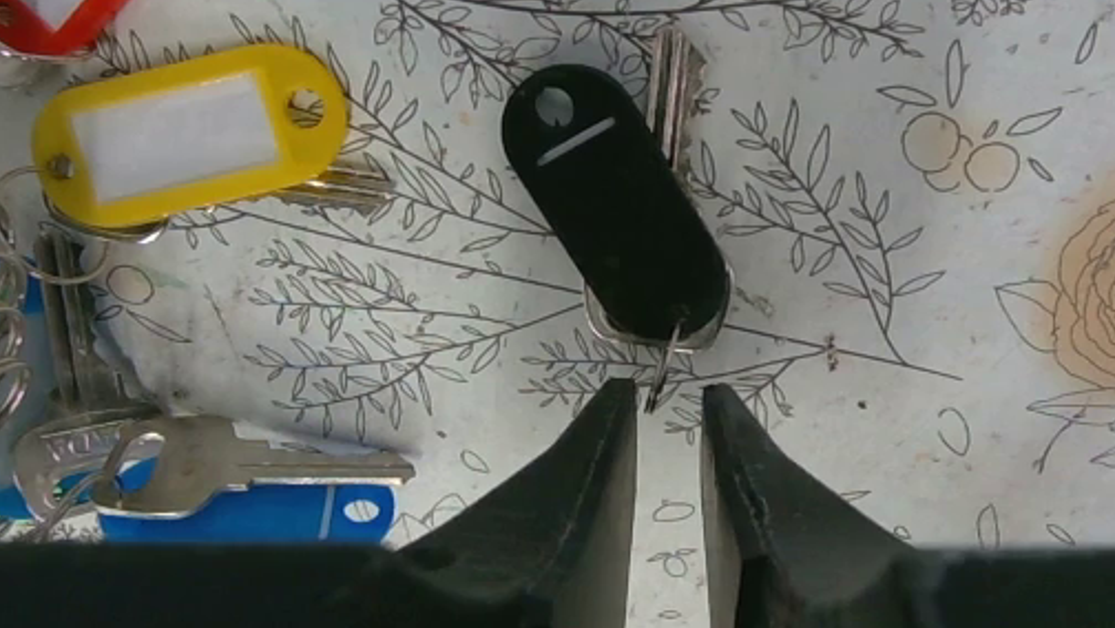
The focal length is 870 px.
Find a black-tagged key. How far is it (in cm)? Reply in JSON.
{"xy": [582, 151], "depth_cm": 13.3}
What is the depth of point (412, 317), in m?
0.152
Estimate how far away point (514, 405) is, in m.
0.159
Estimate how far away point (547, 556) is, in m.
0.075
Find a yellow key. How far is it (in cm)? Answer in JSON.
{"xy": [144, 147], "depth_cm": 13.2}
